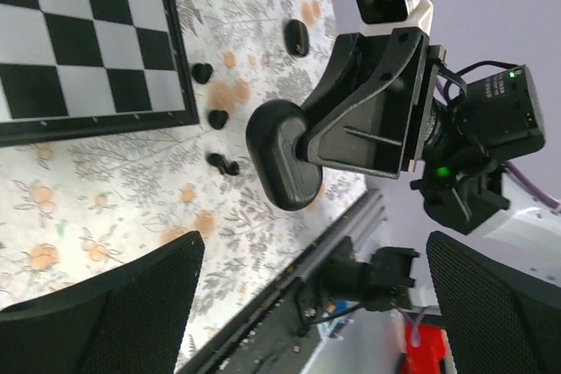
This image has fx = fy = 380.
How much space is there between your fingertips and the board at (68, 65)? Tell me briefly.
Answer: About 237 mm.
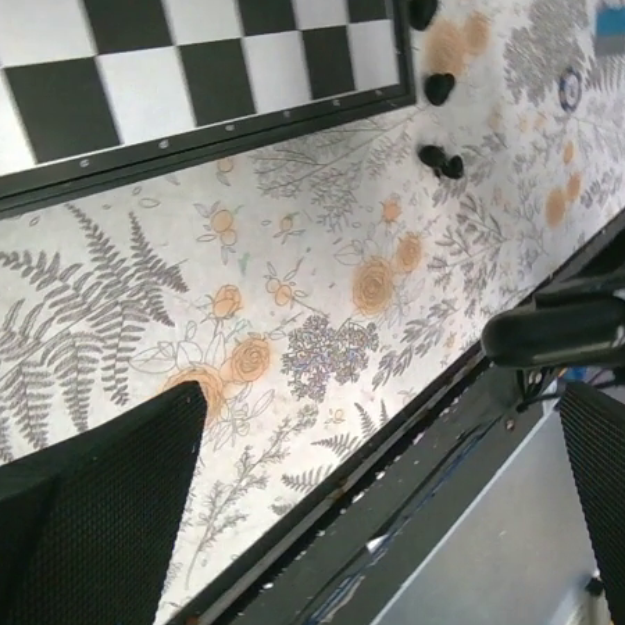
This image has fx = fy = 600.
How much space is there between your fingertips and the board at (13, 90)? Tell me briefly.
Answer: About 183 mm.
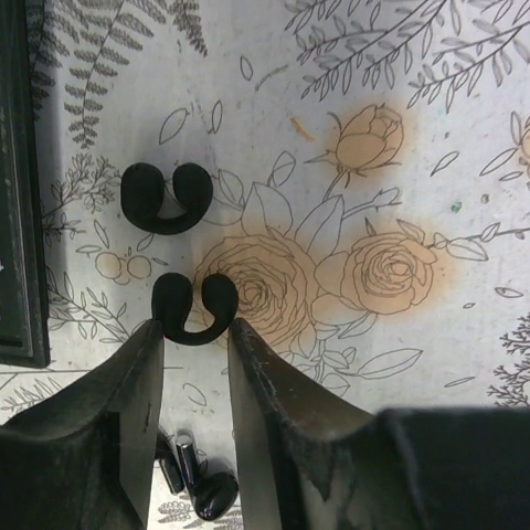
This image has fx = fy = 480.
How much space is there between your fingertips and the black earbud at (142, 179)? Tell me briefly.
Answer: About 49 mm.
